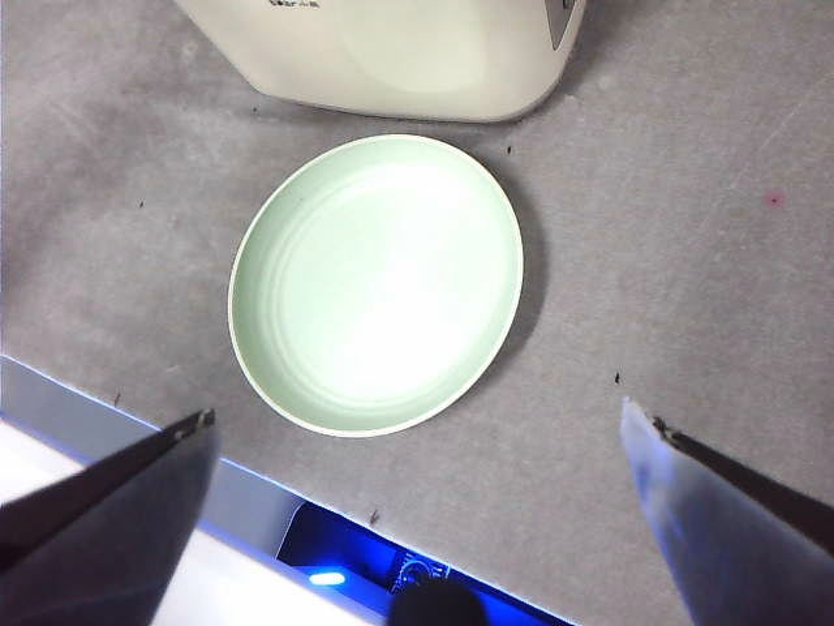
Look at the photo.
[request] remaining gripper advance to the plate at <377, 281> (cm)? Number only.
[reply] 25.1
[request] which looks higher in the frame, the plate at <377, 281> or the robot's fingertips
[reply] the plate at <377, 281>
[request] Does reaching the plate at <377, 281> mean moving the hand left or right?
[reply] left
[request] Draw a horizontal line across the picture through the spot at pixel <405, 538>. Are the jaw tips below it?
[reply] no
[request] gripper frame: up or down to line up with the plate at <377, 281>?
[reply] down
